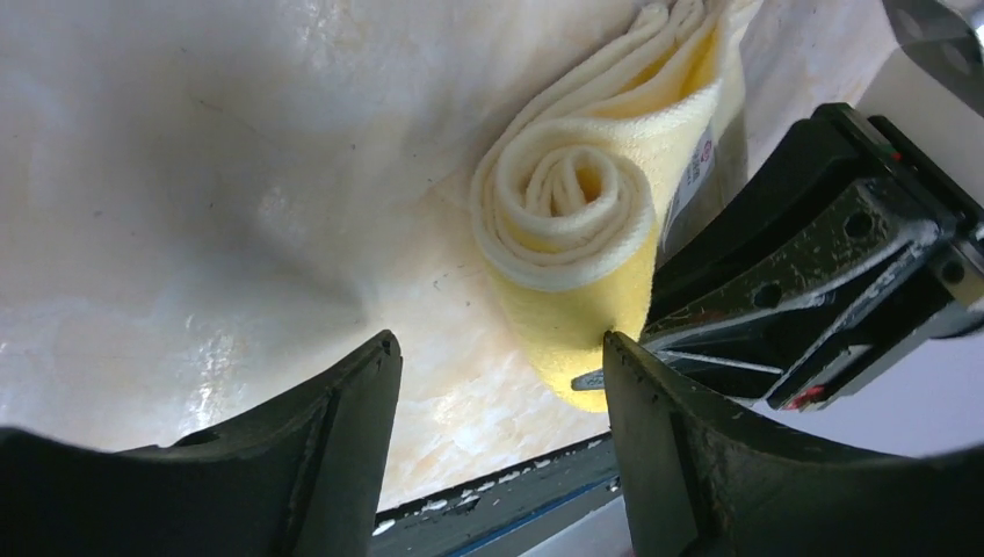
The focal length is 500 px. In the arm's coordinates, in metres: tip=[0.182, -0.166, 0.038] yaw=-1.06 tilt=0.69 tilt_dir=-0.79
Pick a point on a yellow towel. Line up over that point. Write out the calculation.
Yellow towel: pixel (579, 173)
Where the gripper would land: (443, 290)
Error right in the image ≈ 0.031 m
Error up in the image ≈ 0.045 m
Image right, in the arm's axes = (cos(yaw), sin(yaw)) = (cos(-1.06), sin(-1.06)) = (0.489, -0.872)
Image up, in the arm's axes = (-sin(yaw), cos(yaw)) = (0.872, 0.489)
Move = error right × image right + error up × image up = 0.031 × (0.489, -0.872) + 0.045 × (0.872, 0.489) = (0.054, -0.005) m
New position = tip + move = (0.182, -0.166) + (0.054, -0.005) = (0.236, -0.171) m
Length of the move = √(0.054² + (-0.005)²) = 0.054 m
Lined up before moving (within 0.02 m)? 0.054 ≥ 0.02, so no
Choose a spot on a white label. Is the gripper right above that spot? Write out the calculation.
White label: pixel (706, 168)
Where the gripper would land: (443, 290)
Error right in the image ≈ 0.112 m
Error up in the image ≈ 0.018 m
Image right, in the arm's axes = (cos(yaw), sin(yaw)) = (cos(-1.06), sin(-1.06)) = (0.489, -0.872)
Image up, in the arm's axes = (-sin(yaw), cos(yaw)) = (0.872, 0.489)
Move = error right × image right + error up × image up = 0.112 × (0.489, -0.872) + 0.018 × (0.872, 0.489) = (0.070, -0.089) m
New position = tip + move = (0.182, -0.166) + (0.070, -0.089) = (0.252, -0.255) m
Length of the move = √(0.070² + (-0.089)²) = 0.113 m
Lined up (within 0.02 m)? 0.113 ≥ 0.02, so no
